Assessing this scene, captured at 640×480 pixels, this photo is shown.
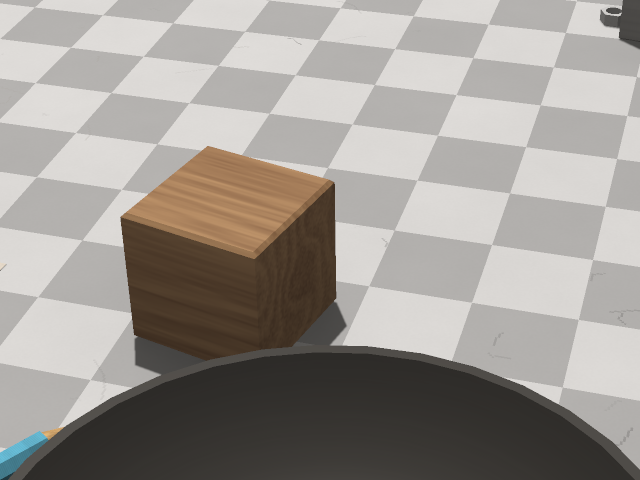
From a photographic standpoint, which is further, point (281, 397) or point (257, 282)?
point (257, 282)

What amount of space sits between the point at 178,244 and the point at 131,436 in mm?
65

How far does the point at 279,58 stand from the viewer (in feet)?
1.850

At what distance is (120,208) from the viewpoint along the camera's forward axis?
0.472 m

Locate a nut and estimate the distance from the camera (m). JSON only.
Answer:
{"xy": [611, 16], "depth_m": 0.580}

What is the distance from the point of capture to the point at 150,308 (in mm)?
402

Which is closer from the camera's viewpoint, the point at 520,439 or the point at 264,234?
the point at 520,439

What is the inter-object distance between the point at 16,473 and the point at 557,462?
0.126m

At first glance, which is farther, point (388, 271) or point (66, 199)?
point (66, 199)

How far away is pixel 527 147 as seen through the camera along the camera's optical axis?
0.501m

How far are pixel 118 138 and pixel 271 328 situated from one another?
0.488ft

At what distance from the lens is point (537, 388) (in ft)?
1.282

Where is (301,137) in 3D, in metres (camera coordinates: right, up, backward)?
(-0.007, 0.038, -0.510)

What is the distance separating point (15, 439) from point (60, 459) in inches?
2.24

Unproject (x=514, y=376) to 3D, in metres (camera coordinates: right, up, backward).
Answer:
(0.055, -0.039, -0.395)

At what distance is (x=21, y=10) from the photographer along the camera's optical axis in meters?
0.607

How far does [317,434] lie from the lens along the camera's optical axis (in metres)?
0.351

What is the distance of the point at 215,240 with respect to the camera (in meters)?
0.376
